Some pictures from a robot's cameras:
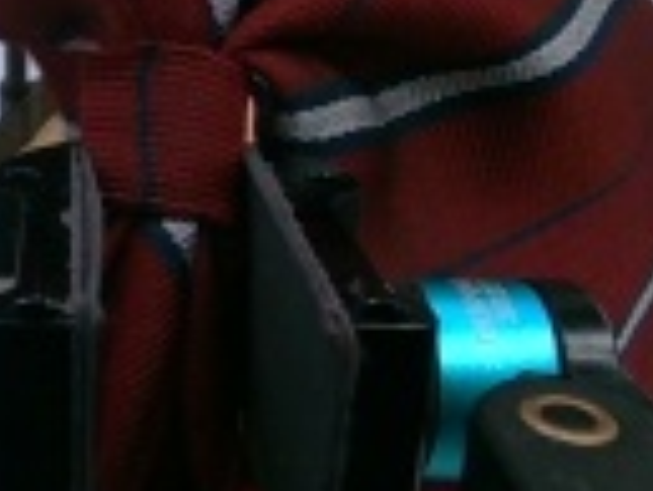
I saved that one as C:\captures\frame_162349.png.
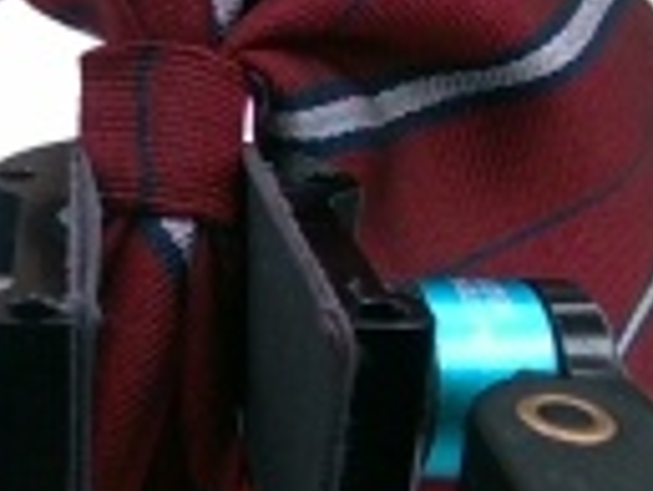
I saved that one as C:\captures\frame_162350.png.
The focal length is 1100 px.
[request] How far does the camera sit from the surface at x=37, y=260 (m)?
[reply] Approx. 0.082m
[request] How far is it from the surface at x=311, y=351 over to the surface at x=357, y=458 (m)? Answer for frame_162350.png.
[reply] Approx. 0.008m
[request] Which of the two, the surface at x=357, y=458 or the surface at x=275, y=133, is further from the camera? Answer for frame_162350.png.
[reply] The surface at x=275, y=133
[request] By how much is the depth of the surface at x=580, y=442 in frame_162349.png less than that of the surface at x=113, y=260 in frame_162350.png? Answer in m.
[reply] 0.023m
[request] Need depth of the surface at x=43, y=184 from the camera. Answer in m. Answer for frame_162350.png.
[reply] Approx. 0.095m
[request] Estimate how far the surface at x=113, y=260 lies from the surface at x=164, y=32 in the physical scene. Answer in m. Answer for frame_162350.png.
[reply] Approx. 0.020m
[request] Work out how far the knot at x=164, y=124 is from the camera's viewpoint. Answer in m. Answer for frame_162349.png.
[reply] Approx. 0.090m
